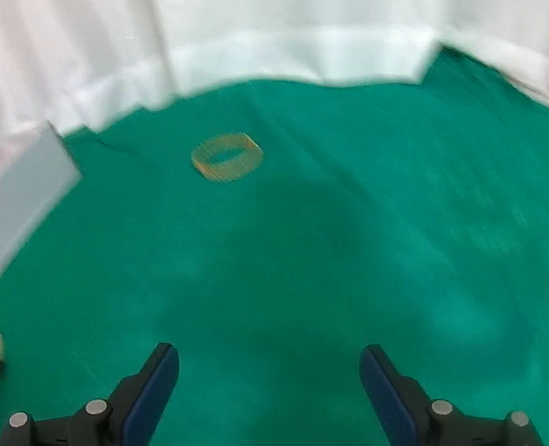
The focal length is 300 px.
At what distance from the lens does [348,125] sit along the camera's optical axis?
0.322 meters

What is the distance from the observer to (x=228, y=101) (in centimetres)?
42.2

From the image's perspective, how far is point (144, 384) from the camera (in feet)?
0.245

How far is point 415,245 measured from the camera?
0.194 metres

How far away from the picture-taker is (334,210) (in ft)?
0.749

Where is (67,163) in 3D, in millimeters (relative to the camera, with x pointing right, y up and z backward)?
(-299, 98, -350)

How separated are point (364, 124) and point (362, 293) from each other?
0.720 ft

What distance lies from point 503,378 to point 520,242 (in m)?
0.117

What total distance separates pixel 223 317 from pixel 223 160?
7.23 inches

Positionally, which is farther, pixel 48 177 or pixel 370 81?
pixel 370 81

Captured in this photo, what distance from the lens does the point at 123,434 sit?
5.4 centimetres

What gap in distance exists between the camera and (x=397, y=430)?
6.4 cm

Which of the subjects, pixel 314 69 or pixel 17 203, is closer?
pixel 17 203

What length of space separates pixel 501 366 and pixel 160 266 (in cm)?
25.6

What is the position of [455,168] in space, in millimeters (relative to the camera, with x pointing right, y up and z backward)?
(173, 58, -244)

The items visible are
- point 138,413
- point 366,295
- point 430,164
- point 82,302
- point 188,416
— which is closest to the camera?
point 138,413

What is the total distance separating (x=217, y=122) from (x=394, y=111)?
0.232 metres

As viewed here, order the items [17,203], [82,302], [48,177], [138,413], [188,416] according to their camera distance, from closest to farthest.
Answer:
[138,413] < [188,416] < [82,302] < [17,203] < [48,177]

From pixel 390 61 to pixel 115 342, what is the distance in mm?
491

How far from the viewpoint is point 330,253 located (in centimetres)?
20.2

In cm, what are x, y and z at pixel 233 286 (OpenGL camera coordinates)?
(-2.8, -4.3, -19.8)

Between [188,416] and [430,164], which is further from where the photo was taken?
[430,164]

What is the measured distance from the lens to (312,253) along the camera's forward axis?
0.205 m
